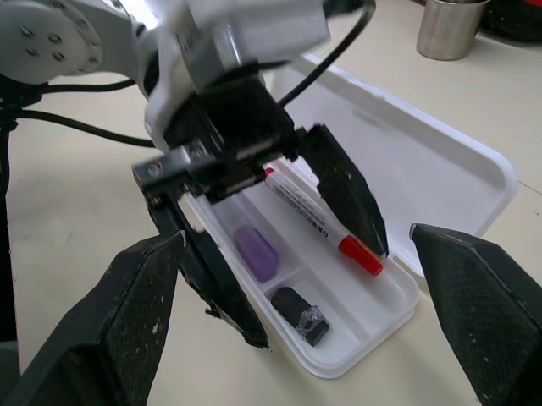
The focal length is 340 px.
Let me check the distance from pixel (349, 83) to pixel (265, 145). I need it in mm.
95 mm
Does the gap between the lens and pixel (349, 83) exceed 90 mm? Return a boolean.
true
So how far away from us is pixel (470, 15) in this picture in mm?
405 mm
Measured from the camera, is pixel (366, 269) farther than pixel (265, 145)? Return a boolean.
true
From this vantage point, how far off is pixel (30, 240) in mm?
278 mm
